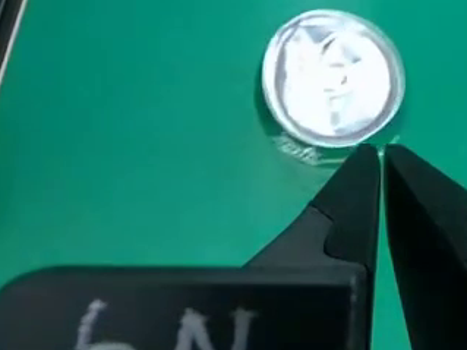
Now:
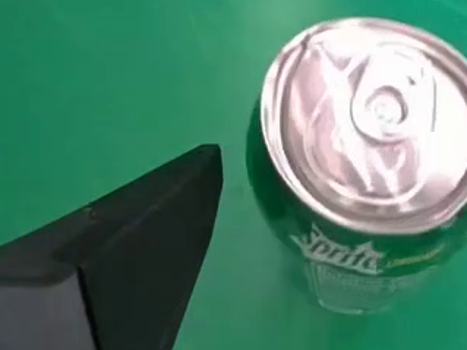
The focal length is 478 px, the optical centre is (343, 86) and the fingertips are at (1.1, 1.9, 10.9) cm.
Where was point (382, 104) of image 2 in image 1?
[333, 71]
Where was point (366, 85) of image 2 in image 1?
[327, 57]
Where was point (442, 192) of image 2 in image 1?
[358, 128]
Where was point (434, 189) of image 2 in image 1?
[353, 125]
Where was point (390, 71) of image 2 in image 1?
[343, 51]
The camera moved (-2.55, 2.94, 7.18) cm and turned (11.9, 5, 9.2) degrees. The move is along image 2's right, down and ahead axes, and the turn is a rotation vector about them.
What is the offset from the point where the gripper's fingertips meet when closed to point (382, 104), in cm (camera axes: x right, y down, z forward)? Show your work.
Same point in image 1: (333, 71)
Lens distortion: small
With the camera's turn undone = (333, 71) rotated by (-11.9, -5, -9.2) degrees = (296, 176)
Shift in x = 296 - 382 = -86 px
Pixels from centre = 296 - 343 = -47 px
Depth = (focal length · move right - pixels from centre · move ahead) / shift = (478 · (-2.55) - (-47) · 7.18) / (-86) = (-1218.9 - (-337.46)) / (-86) = -881.44 / (-86) = 10.2 cm
Right of the camera = (x - centre x) · depth / focal length = (382 - 343) · 10.2 / 478 = 0.8 cm
Down from the camera = (y - centre y) · depth / focal length = (104 - 86) · 10.2 / 478 = 0.4 cm
Offset = (right, down, depth) - fingertips = (0.8, 0.4, 10.2) - (1.1, 1.9, 10.9) = (-0.3, -1.5, -0.7) cm
Would closing now pinch that exact spot? maybe
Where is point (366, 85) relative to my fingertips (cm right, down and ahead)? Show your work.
Same point in image 1: (327, 57)
Lens distortion: small
With the camera's turn undone = (327, 57) rotated by (-11.9, -5, -9.2) degrees = (288, 163)
Shift in x = 288 - 366 = -78 px
Pixels from centre = 288 - 343 = -55 px
Depth = (focal length · move right - pixels from centre · move ahead) / shift = (478 · (-2.55) - (-55) · 7.18) / (-78) = (-1218.9 - (-394.9)) / (-78) = -824 / (-78) = 10.6 cm
Right of the camera = (x - centre x) · depth / focal length = (366 - 343) · 10.6 / 478 = 0.5 cm
Down from the camera = (y - centre y) · depth / focal length = (85 - 86) · 10.6 / 478 = 0.0 cm
Offset = (right, down, depth) - fingertips = (0.5, 0.0, 10.6) - (1.1, 1.9, 10.9) = (-0.6, -1.9, -0.3) cm
Would closing now pinch that exact spot? no
